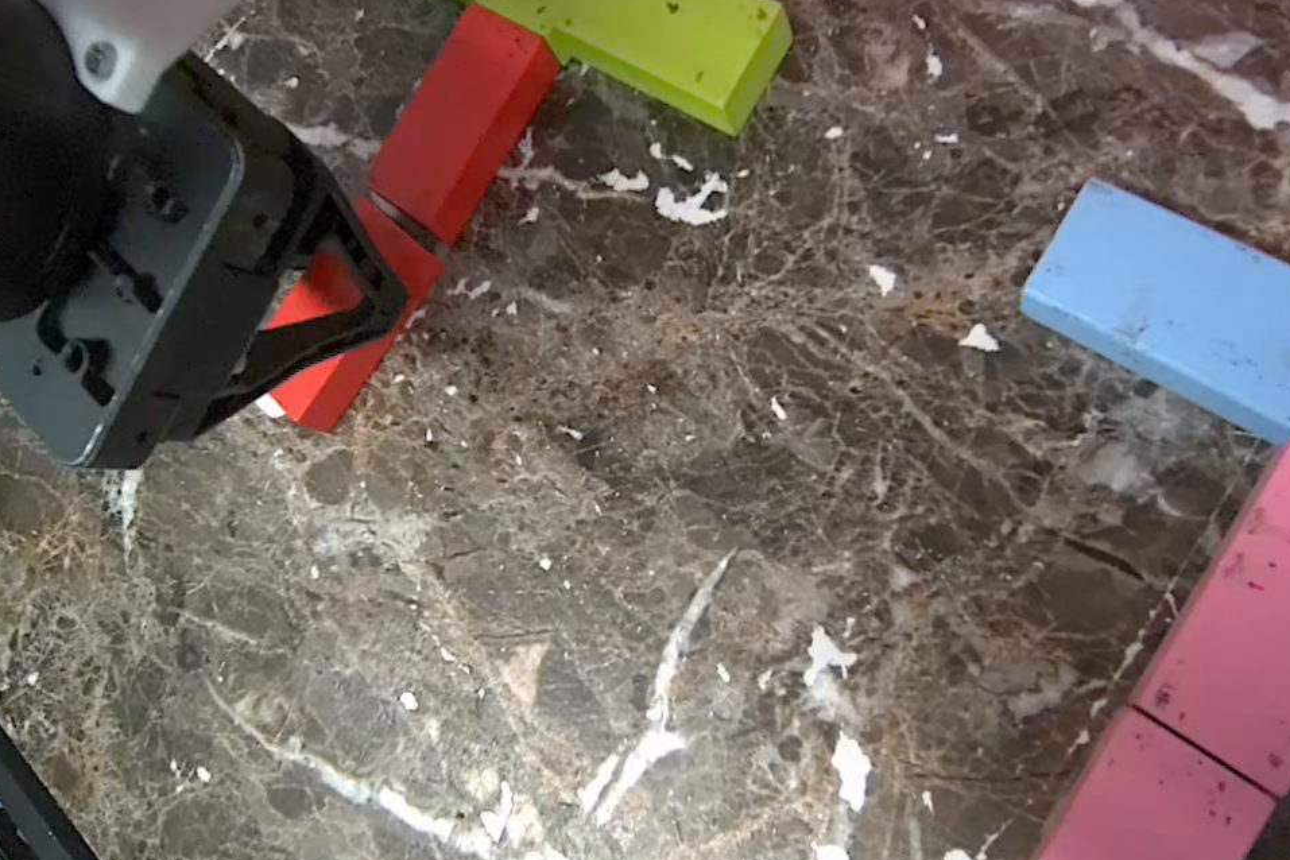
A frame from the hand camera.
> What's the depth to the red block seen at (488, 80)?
0.263 m.
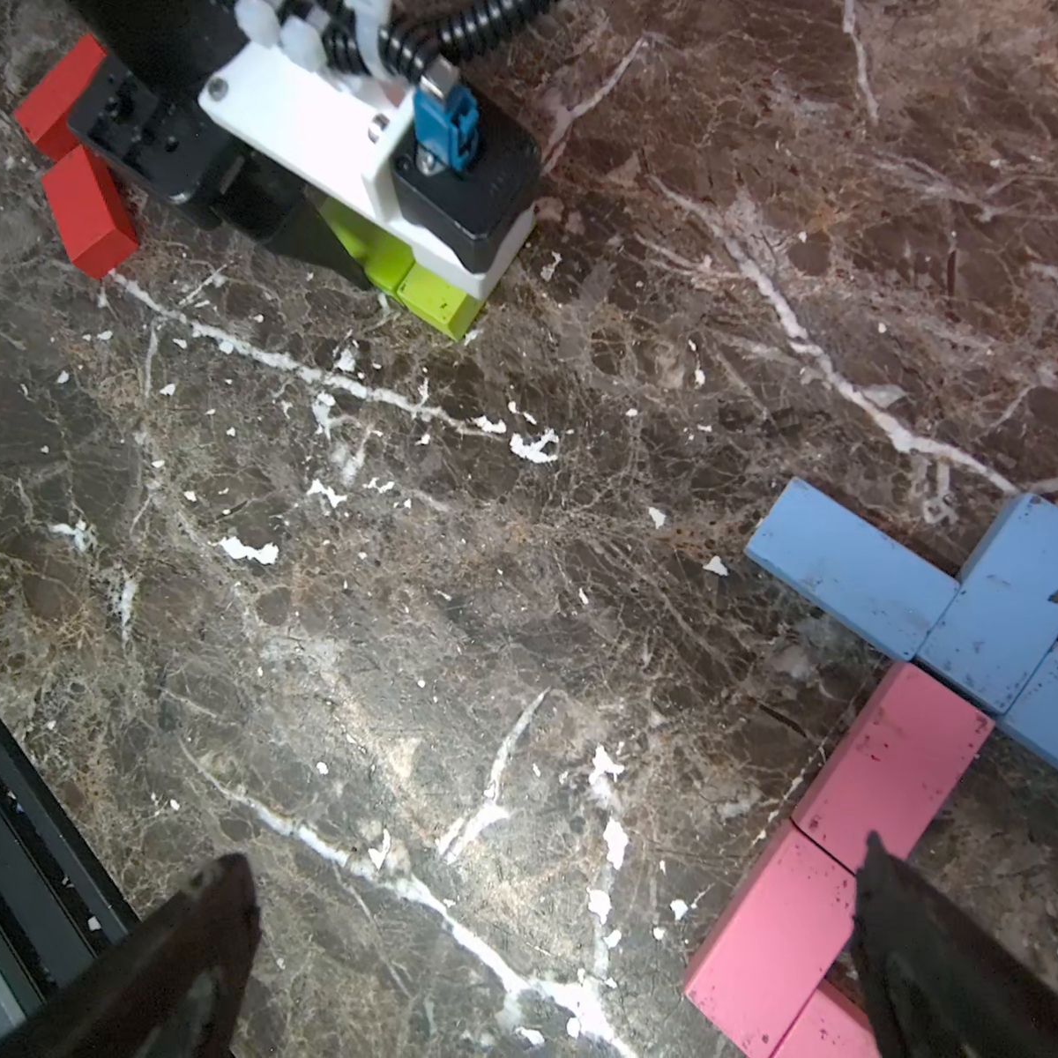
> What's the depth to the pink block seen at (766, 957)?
0.184 m.
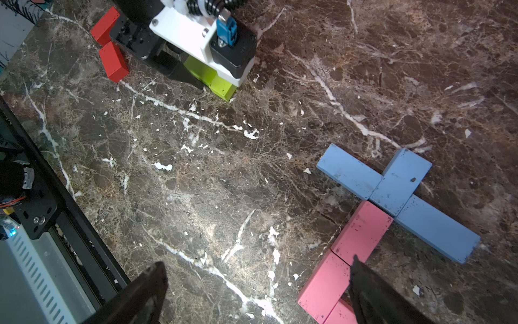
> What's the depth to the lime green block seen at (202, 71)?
0.257 m.
